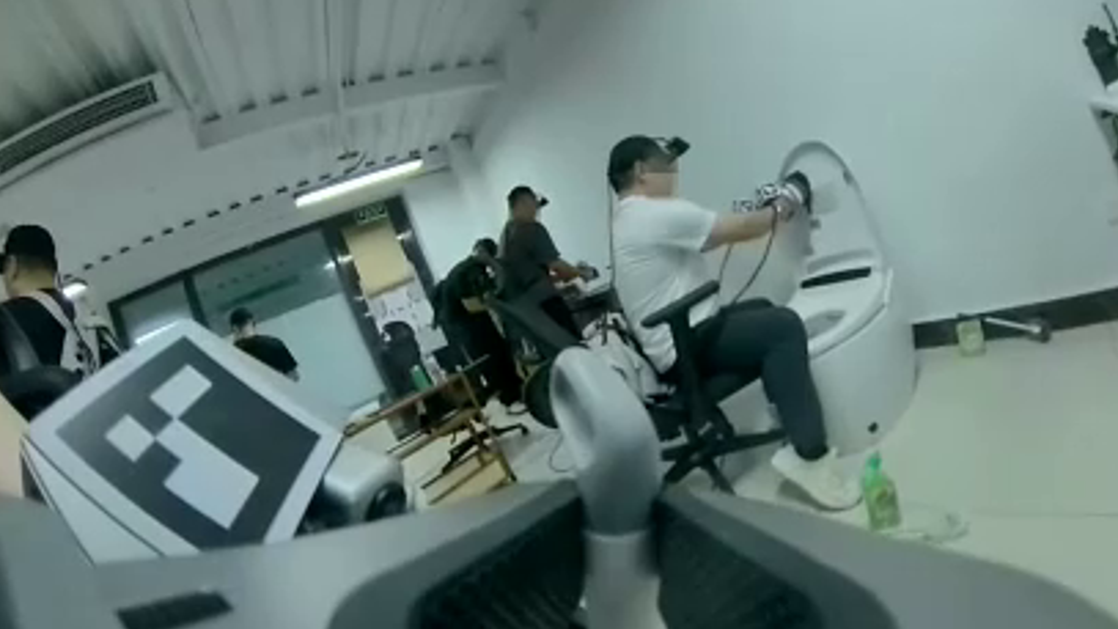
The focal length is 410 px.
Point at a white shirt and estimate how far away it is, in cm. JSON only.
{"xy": [657, 234], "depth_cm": 120.7}
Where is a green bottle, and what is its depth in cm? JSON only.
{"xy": [877, 484], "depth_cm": 83.5}
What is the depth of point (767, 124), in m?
1.794
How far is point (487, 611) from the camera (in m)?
0.065
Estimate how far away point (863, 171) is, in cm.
153.3
